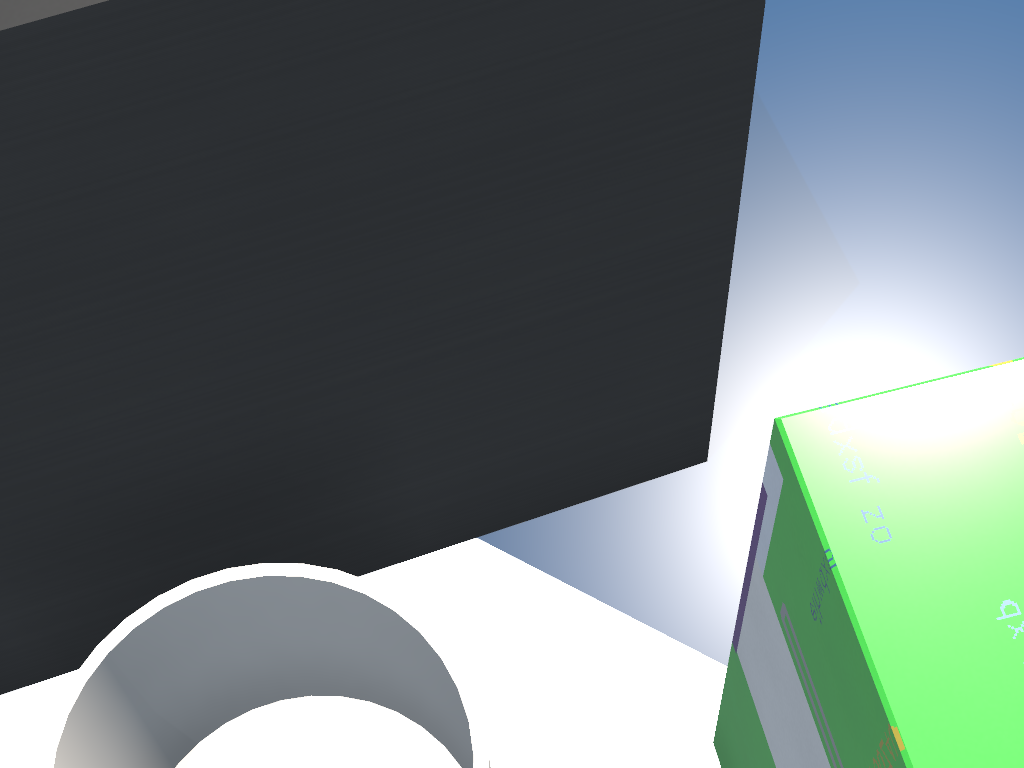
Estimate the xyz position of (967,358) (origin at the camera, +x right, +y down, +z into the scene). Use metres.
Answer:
(0.123, -0.007, 0.481)

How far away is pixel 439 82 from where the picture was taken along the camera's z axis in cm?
30.3

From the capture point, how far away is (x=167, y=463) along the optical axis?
377 millimetres

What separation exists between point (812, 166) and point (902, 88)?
0.131ft

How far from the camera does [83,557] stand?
15.70 inches

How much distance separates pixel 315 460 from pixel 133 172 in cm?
11.5

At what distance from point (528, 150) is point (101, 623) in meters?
0.17

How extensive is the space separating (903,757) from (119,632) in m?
0.17

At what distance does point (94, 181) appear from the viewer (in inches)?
11.61

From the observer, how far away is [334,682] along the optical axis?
0.43 meters

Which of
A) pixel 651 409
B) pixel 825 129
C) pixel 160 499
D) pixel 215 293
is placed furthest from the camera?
pixel 825 129

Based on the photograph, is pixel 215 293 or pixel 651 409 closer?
pixel 215 293

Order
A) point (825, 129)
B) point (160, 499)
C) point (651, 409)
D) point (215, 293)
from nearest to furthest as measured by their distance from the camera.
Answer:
point (215, 293) → point (160, 499) → point (651, 409) → point (825, 129)

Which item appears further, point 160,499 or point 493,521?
point 493,521

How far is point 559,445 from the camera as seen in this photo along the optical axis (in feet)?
1.42

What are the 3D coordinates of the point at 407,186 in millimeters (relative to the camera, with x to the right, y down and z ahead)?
(-19, -36, 325)

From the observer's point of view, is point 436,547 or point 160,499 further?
point 436,547

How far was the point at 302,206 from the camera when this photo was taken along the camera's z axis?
319mm

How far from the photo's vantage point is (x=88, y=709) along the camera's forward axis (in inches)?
14.49

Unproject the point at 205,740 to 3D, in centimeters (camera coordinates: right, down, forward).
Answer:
(-7.4, 8.6, 43.1)

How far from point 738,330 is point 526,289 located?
0.440ft

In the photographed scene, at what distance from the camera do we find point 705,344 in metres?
0.41

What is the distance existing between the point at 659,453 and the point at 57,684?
0.16m
